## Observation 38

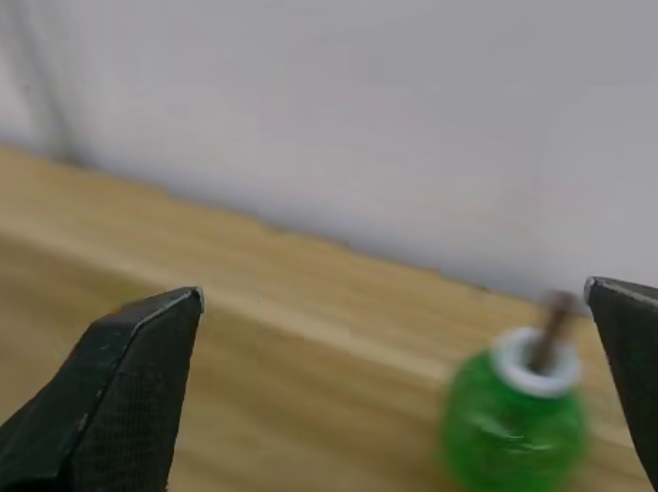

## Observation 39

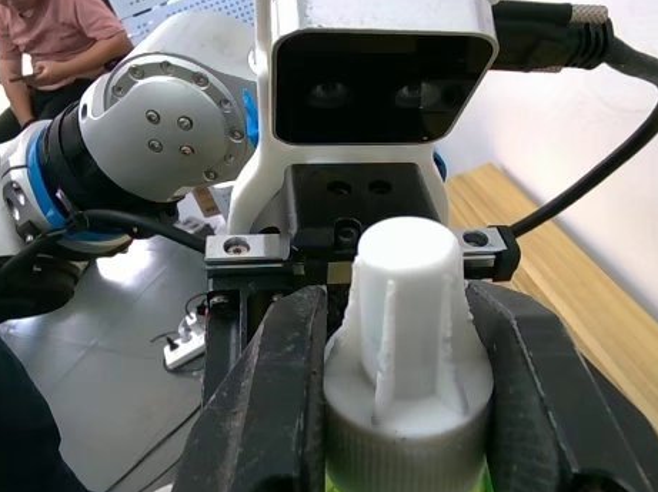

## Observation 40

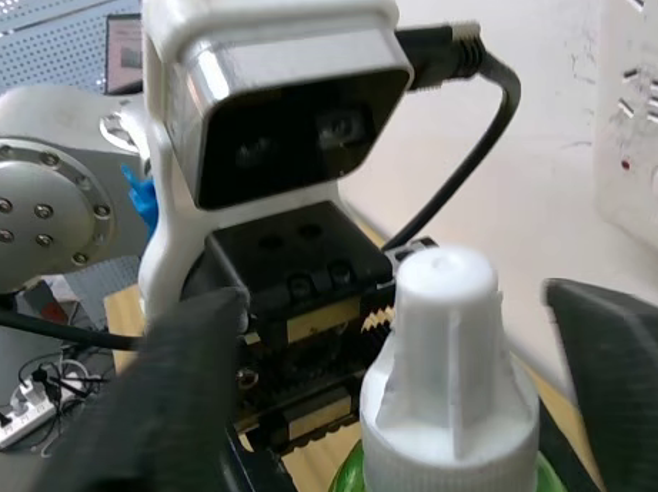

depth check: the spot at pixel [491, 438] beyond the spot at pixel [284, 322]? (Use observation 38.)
No.
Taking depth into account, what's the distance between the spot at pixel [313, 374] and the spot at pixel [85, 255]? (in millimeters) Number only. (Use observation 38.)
113
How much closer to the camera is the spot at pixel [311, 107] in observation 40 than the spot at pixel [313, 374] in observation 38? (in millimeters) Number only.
90
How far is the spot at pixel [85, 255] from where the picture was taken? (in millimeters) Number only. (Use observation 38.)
236
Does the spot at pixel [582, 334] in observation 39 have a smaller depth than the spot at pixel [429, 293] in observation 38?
No.
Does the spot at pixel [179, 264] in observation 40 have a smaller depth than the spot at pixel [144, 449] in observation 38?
No.
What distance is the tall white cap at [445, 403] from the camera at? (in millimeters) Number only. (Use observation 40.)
79
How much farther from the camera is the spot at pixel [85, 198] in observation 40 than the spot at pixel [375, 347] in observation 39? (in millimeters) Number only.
117
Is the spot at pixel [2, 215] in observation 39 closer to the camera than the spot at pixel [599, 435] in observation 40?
No.
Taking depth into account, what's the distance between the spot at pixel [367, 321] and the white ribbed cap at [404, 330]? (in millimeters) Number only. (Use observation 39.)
6
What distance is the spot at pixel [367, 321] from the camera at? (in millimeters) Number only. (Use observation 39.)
75
